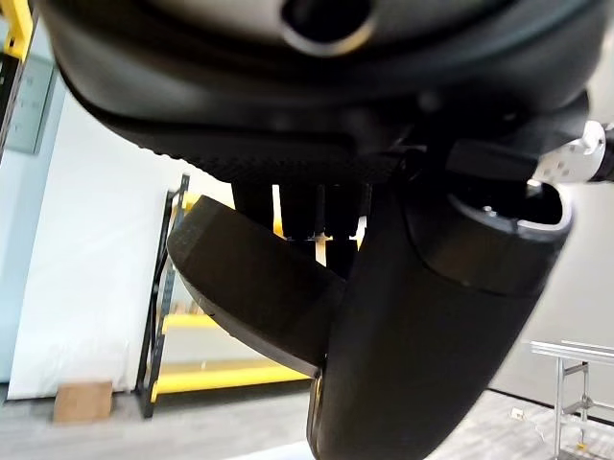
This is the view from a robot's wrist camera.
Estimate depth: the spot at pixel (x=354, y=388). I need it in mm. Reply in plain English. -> The camera is 72 millimeters from the spot at pixel (x=354, y=388).
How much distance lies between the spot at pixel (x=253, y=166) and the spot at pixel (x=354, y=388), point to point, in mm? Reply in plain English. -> Estimated: 63 millimeters.
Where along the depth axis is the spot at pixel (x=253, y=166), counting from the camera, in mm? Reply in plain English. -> Looks like 77 millimeters.
